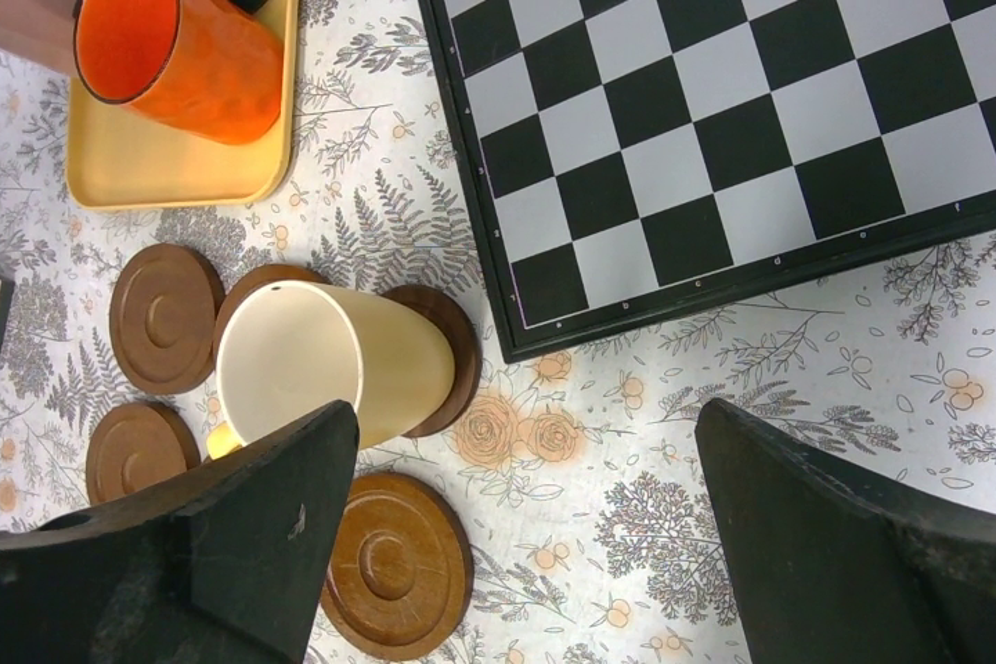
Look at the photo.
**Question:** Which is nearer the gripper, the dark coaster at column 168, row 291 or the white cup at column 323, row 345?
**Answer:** the white cup

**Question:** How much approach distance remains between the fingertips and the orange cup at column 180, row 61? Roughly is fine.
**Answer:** 242mm

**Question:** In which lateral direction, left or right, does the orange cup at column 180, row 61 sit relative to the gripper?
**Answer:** left

